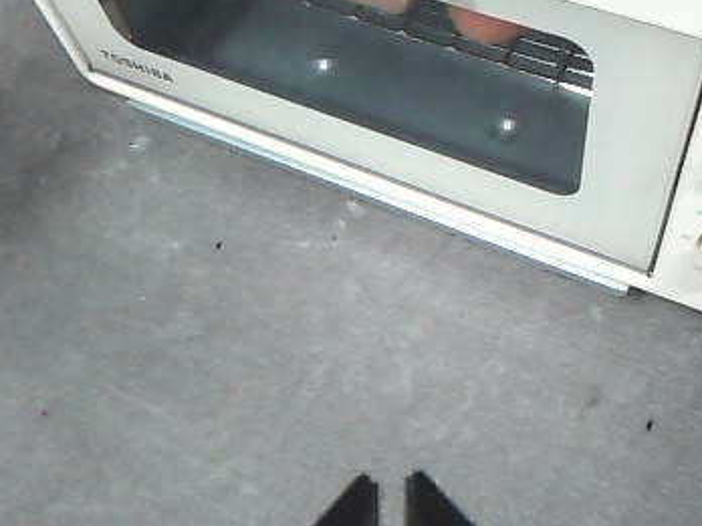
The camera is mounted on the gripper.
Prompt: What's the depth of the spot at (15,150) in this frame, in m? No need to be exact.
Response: Somewhere near 0.50 metres.

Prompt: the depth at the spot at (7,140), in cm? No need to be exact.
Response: About 50 centimetres.

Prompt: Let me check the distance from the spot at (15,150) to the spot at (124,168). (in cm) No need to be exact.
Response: 6 centimetres or so.

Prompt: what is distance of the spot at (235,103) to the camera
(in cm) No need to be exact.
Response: The spot at (235,103) sits about 43 centimetres away.

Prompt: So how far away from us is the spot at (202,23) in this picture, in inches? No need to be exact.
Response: Around 19 inches.

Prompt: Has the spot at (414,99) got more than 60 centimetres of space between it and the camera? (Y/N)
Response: N

